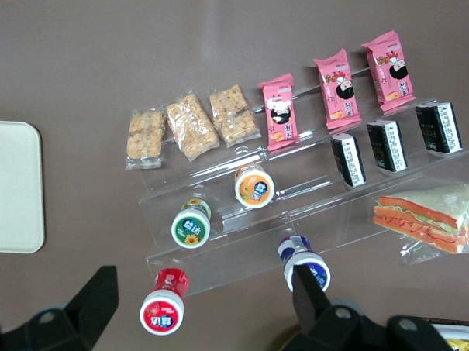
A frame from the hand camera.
Tell me whether the sandwich at (434,215) sits left of the fingers.
Answer:
no
How much distance separates the camera from the sandwich at (434,215)? A rough figure will do.
Answer:
The depth is 0.37 m.
